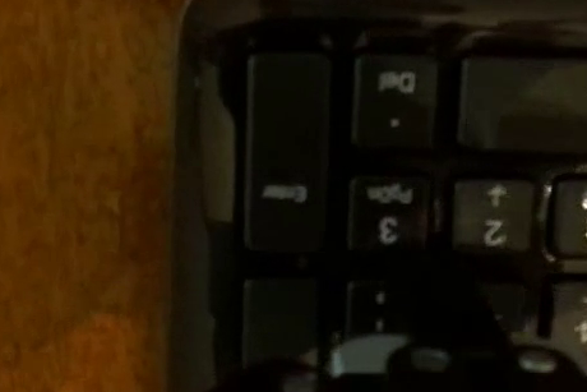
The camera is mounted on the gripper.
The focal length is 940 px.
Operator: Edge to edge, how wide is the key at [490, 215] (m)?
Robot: about 0.015 m
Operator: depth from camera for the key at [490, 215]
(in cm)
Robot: about 16.9 cm
